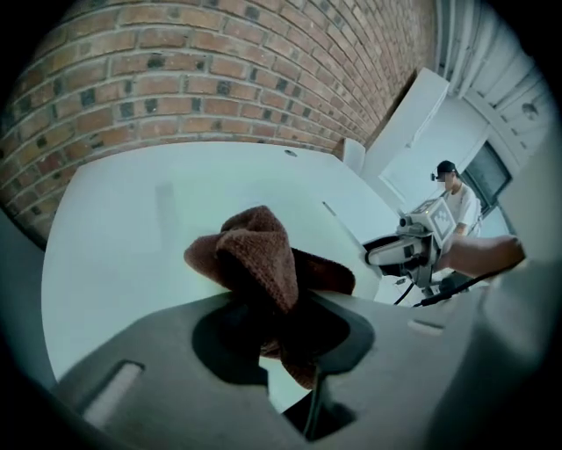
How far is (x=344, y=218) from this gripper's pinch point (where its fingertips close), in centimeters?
32.2

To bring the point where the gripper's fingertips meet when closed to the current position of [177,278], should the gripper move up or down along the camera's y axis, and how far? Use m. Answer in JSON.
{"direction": "down", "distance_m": 0.020}

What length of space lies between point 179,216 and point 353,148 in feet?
3.739

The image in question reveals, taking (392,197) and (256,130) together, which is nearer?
(256,130)

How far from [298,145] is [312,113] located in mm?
173

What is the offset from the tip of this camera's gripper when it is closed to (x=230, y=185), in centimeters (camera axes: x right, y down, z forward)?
(-11.8, -13.3, 16.5)

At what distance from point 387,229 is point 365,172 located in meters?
0.920

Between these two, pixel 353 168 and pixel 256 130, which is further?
pixel 353 168

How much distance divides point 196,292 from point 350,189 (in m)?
0.621

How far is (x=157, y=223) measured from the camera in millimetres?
166

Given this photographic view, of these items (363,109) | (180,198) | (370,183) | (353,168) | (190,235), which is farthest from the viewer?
(370,183)

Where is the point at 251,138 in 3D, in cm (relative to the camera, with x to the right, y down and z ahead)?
(-11.3, -32.5, 45.9)

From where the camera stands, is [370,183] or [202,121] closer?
[202,121]

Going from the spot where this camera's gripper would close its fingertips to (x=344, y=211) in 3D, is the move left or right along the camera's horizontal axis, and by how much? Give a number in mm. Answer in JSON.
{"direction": "right", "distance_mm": 195}

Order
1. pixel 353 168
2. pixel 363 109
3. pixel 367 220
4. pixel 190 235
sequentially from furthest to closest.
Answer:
pixel 353 168, pixel 363 109, pixel 367 220, pixel 190 235

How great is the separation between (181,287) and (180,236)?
76 mm

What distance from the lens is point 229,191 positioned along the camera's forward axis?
0.868ft

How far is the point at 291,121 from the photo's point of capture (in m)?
0.490

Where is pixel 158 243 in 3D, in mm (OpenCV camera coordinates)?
(-178, 32, 151)

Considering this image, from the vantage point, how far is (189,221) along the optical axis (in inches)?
7.51

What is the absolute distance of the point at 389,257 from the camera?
6.89 inches

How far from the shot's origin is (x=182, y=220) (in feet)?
0.615

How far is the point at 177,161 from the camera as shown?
26.1cm

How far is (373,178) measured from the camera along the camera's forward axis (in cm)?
108.4

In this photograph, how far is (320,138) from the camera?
68.3 cm

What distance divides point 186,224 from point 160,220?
47mm

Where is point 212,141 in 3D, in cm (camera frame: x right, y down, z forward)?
(-22.5, -26.4, 36.9)
